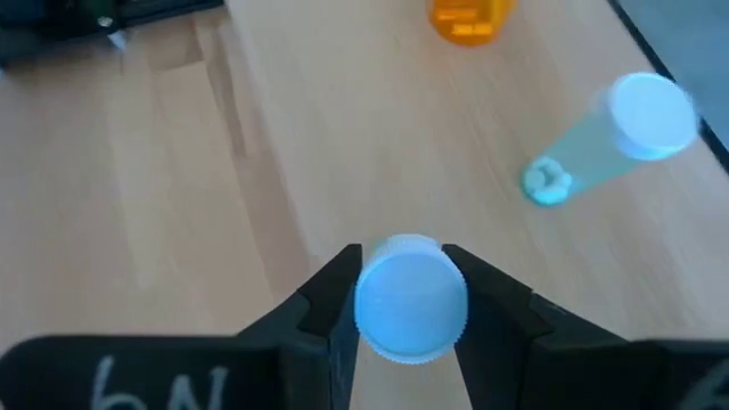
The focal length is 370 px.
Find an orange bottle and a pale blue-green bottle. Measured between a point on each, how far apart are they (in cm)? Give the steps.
Orange bottle: pixel (469, 17), depth ≈ 18.2 cm
Pale blue-green bottle: pixel (410, 301), depth ≈ 8.0 cm
Gap in the image plane ≈ 12.1 cm
Depth gap = 18.2 - 8.0 = 10.2 cm
Distance = √(gap in the image plane² + depth gap²) = √(12.1² + 10.2²) = 15.8 cm
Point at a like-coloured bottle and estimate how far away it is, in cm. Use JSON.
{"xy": [604, 137], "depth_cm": 11.6}
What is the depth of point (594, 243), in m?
0.157
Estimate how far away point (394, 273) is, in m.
0.081
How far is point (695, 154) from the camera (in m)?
0.173
